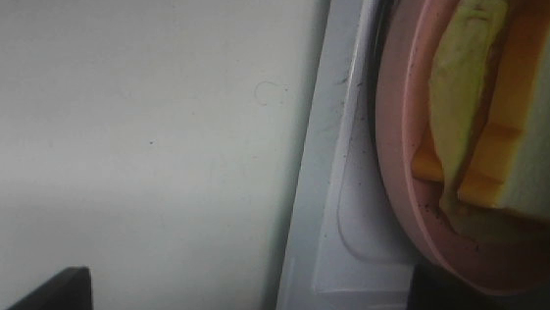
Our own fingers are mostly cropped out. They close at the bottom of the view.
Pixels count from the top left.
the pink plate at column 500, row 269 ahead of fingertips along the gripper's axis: 128 mm.
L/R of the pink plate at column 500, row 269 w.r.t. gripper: Right.
